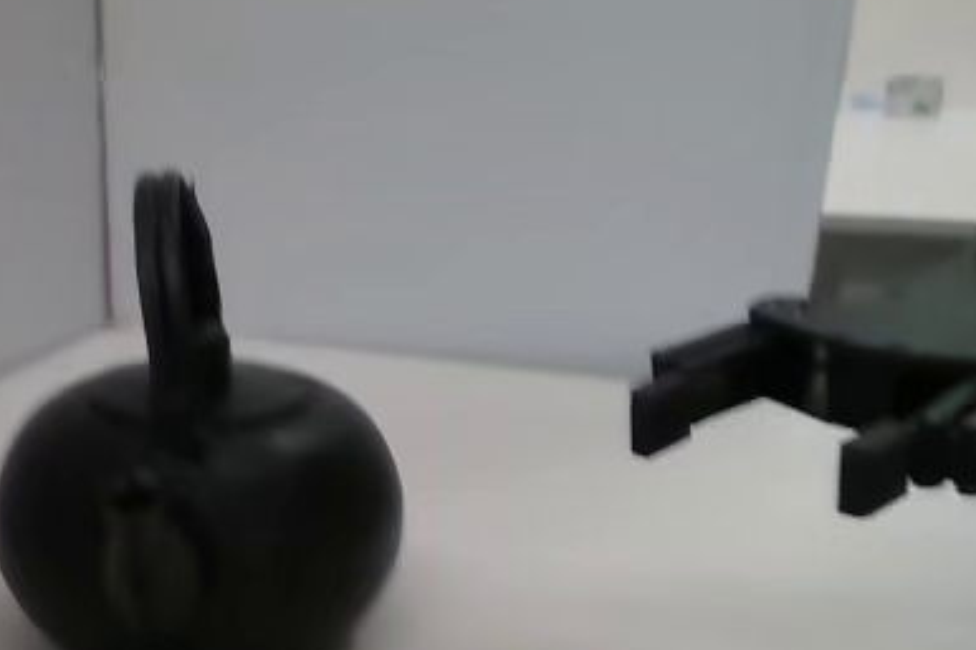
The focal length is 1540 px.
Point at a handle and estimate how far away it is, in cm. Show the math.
Location: (188, 342)
Opposite edges: (168, 172), (195, 419)
Size in pixels = sqrt((195 - 168)**2 + (419 - 172)**2) = 248 px
Physical size ~ 7.8 cm
Depth = focal length * physical size / size in pixels = 1540 * 7.8 / 248 = 48.4 cm
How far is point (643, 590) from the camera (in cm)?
57.0
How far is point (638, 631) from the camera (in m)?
0.539
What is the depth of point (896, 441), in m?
0.341
